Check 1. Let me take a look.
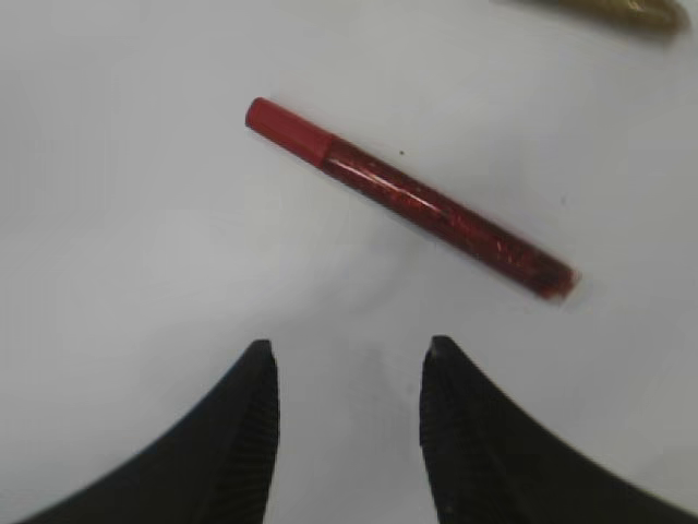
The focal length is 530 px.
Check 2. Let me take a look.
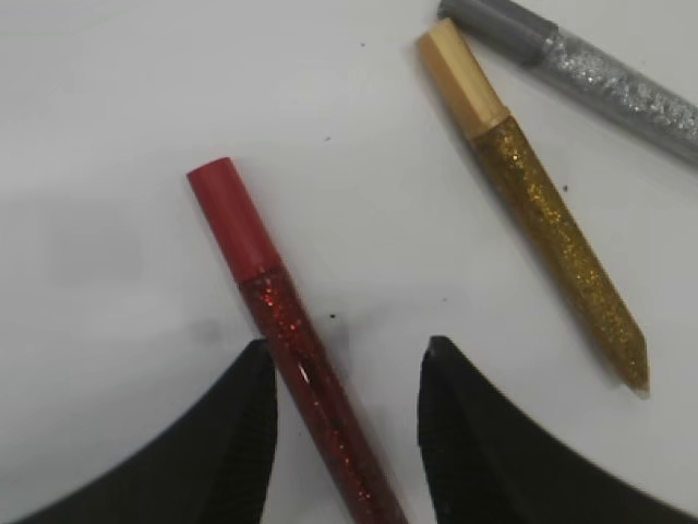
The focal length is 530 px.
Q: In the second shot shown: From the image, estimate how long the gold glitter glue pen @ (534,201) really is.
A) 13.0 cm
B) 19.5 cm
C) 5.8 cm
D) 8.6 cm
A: A
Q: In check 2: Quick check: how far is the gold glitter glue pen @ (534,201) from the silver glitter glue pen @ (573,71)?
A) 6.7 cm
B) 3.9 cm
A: B
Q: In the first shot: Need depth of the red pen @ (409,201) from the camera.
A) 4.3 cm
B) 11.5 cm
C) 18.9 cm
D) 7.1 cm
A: C
